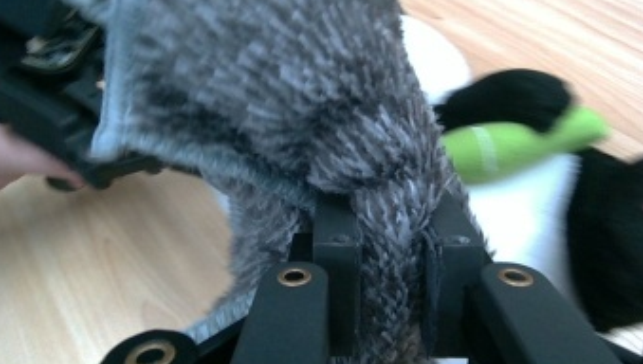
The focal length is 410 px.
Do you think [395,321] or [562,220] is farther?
[562,220]

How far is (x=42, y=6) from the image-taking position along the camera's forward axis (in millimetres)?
173

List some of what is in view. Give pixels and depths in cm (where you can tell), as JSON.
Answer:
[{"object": "grey garment", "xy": [306, 103]}, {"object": "green bamboo stick", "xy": [514, 139], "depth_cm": 12.9}]

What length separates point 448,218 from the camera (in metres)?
0.082

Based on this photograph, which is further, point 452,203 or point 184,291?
point 184,291

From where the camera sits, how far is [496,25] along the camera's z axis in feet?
0.943

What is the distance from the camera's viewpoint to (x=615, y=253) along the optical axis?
0.103m

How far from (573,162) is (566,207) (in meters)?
0.017

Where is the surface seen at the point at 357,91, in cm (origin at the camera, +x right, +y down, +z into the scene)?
(0.7, -1.8, 8.2)

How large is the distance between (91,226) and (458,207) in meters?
0.282

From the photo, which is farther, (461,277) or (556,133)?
(556,133)

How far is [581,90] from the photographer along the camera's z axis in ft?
0.812

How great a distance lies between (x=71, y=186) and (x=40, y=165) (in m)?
0.050

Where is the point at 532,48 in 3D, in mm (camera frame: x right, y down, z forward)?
(142, -91, 271)

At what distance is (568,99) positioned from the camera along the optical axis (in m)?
0.129

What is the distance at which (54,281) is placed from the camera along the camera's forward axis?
282 millimetres

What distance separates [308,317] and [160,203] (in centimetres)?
25.2

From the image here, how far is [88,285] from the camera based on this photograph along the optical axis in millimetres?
273
